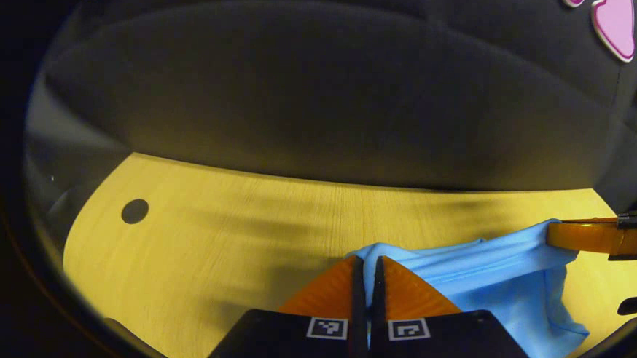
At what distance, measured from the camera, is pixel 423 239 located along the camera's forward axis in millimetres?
257

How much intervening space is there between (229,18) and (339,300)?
21.5 centimetres

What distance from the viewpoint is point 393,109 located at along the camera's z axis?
7.79 inches

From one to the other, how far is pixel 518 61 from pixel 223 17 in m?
0.247

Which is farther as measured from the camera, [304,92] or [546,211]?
[546,211]

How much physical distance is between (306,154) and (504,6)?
26.5 centimetres

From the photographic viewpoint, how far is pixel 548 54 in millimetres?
95

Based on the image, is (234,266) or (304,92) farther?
(234,266)

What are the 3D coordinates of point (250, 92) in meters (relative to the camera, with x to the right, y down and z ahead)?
(-0.068, -0.088, 0.200)

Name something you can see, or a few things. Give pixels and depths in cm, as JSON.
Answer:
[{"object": "shirt", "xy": [489, 271], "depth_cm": 15.3}]

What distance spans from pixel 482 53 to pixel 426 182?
0.219 metres

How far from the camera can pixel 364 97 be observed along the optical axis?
189mm

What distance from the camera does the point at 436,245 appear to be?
249mm

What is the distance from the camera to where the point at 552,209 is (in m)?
0.262

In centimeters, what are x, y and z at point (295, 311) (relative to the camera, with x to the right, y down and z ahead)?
(-1.3, 6.4, 8.5)

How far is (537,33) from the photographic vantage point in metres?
0.084

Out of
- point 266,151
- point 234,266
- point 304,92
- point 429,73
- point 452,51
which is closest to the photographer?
point 452,51

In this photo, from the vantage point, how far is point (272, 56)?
0.527 feet
